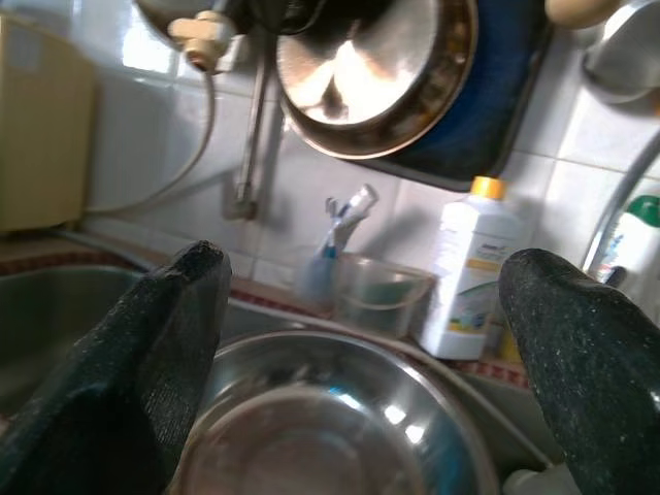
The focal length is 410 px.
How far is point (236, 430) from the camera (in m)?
0.201
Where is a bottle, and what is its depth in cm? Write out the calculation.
Pixel: (480, 231)
Edges: (447, 357), (492, 178)
Size in pixels = √((492 - 447)² + (357 - 178)²) = 185 px
True size ≈ 22.9 cm
Depth = focal length · true size / size in pixels = 410 · 22.9 / 185 = 50.8 cm
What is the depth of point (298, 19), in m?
0.521
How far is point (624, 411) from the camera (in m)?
0.060
